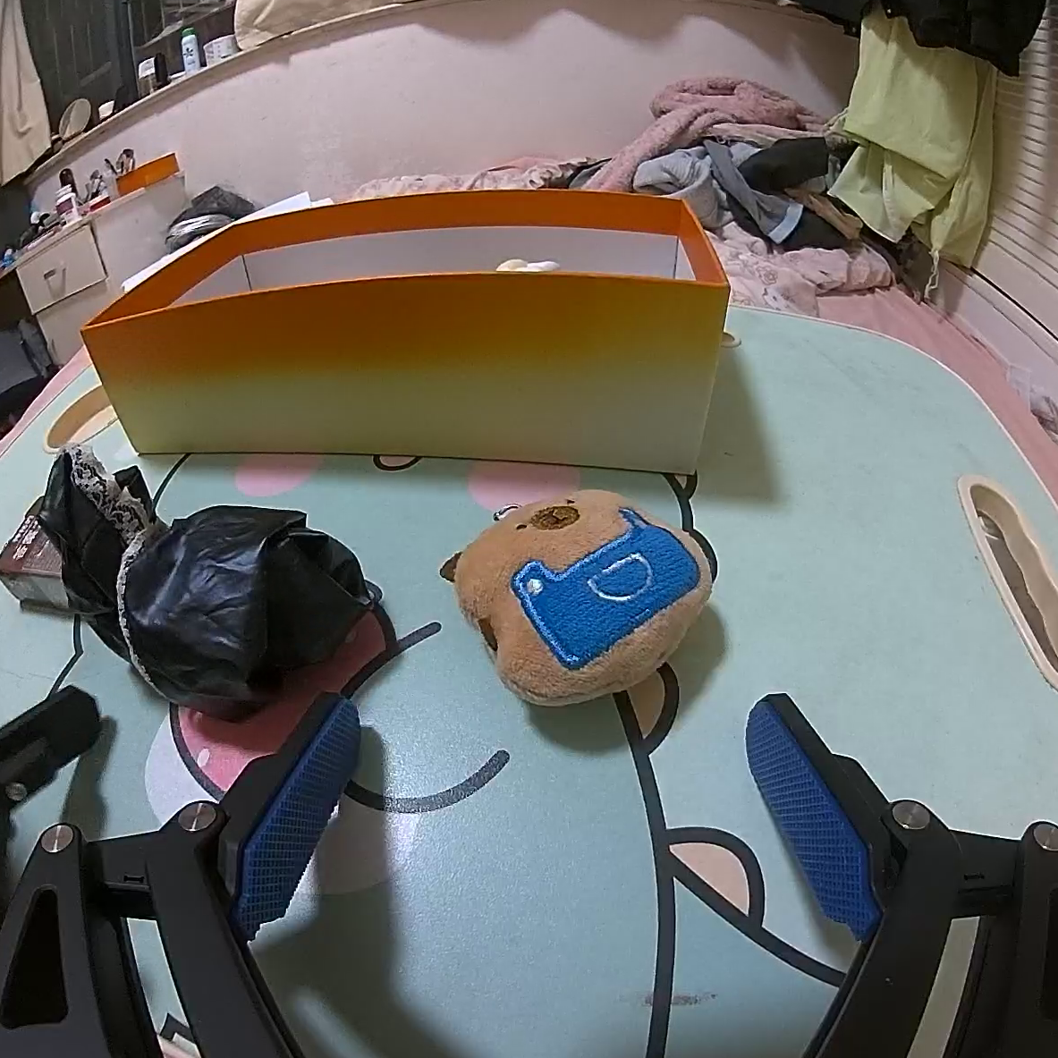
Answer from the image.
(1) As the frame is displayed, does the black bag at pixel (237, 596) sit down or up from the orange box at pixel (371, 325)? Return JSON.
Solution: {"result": "down"}
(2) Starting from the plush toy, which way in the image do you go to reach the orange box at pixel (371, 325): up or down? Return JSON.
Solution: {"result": "up"}
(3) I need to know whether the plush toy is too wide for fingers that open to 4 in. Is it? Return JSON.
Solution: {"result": false}
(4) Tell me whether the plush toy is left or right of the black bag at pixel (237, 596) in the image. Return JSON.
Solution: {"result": "right"}
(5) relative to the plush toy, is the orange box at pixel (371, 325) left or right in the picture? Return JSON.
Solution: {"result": "left"}
